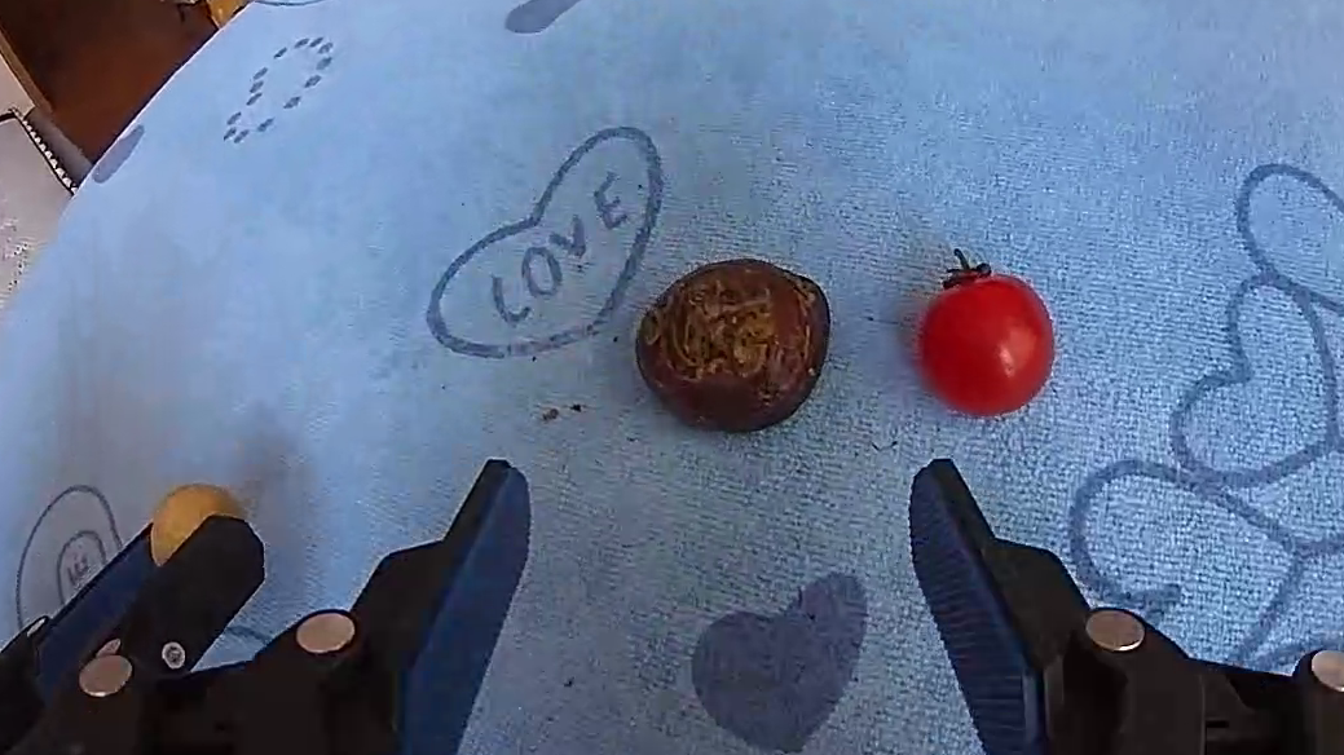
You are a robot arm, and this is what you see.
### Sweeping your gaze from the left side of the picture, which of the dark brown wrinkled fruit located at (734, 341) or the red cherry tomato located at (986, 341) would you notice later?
the red cherry tomato

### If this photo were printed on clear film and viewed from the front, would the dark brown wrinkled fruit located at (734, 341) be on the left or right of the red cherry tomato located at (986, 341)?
left

